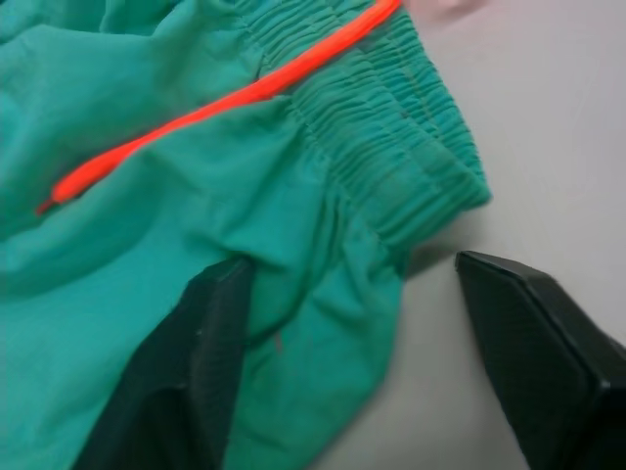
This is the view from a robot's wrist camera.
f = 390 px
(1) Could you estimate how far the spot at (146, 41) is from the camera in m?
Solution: 0.10 metres
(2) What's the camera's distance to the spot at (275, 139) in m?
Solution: 0.10 metres
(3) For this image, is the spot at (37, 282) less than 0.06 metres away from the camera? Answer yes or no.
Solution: no
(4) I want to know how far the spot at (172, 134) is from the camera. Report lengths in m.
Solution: 0.10 metres
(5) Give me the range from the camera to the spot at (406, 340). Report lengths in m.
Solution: 0.10 metres
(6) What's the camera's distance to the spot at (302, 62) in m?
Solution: 0.10 metres
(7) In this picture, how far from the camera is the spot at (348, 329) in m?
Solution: 0.09 metres
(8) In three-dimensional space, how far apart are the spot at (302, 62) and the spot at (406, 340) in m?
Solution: 0.08 metres
